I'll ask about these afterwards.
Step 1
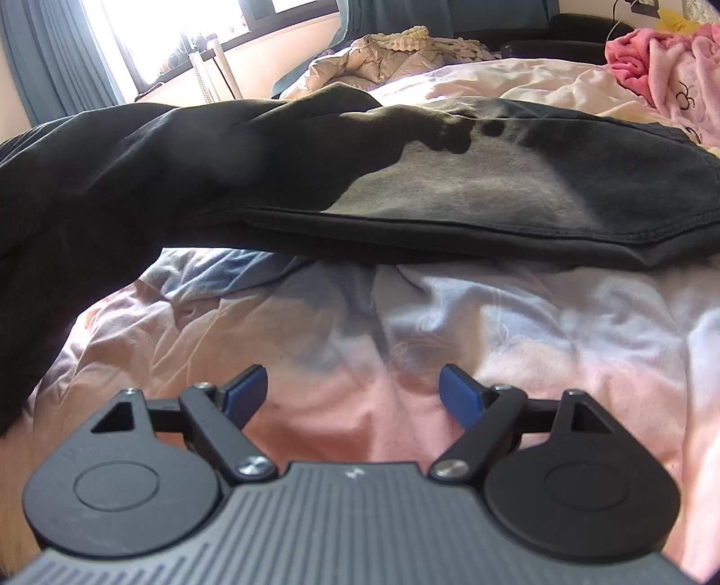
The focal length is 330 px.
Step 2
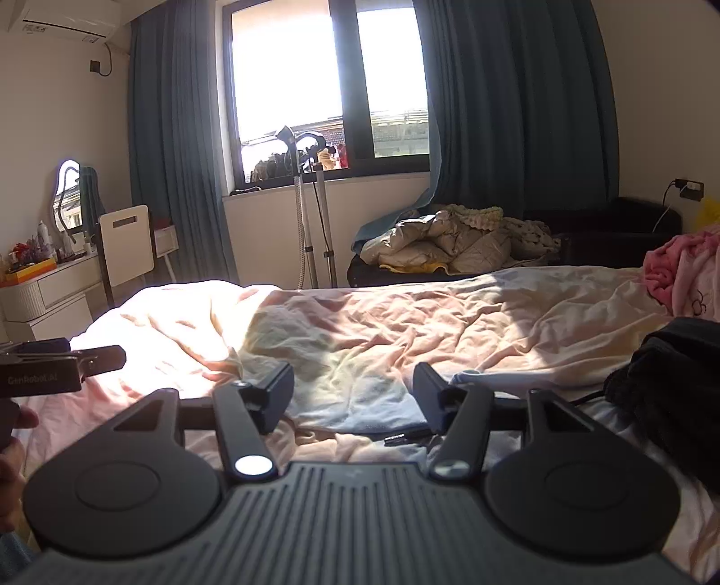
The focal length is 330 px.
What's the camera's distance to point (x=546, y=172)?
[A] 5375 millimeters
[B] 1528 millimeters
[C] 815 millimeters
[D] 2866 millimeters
[B]
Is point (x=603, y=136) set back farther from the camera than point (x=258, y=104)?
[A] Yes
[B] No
[B]
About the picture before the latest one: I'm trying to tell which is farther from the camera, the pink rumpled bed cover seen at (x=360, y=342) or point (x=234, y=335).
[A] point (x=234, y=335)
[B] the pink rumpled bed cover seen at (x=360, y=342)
[A]
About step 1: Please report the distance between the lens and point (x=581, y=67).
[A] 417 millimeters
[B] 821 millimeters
[A]
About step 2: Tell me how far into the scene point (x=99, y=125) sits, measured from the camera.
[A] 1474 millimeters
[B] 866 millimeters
[A]
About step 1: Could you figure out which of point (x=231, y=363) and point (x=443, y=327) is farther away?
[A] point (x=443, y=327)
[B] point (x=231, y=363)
[B]
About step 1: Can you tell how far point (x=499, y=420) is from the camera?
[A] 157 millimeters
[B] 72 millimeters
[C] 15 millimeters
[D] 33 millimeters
[B]
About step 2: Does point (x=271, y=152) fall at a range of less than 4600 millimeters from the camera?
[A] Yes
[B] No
[A]
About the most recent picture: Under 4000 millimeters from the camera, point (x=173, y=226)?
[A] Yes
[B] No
[A]
